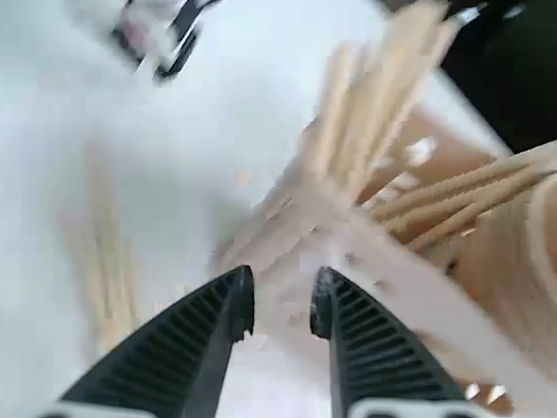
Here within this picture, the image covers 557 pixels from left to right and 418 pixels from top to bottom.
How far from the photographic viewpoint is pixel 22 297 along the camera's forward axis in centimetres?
29.6

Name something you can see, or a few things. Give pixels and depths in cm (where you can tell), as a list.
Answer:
- basket wall (391, 265)
- loose chopsticks (108, 265): 32.7 cm

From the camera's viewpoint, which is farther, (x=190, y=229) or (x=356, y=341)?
(x=190, y=229)

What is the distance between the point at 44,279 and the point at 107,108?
0.16m

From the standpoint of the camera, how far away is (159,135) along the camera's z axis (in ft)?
1.30

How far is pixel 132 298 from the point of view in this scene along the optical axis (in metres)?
0.32

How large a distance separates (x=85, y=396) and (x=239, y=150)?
0.35 meters

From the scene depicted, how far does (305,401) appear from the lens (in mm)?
325

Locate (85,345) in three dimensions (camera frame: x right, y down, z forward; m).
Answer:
(-0.123, 0.087, 0.297)

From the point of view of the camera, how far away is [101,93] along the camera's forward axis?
39.5cm

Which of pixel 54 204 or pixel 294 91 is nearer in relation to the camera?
pixel 54 204

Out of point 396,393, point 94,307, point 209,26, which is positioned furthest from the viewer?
point 209,26

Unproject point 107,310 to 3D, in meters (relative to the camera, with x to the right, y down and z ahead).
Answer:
(-0.115, 0.068, 0.312)

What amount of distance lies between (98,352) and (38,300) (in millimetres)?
51

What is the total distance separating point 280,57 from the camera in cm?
50.0

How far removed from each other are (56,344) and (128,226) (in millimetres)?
95

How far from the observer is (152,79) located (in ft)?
1.38

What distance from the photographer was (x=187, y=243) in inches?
14.08
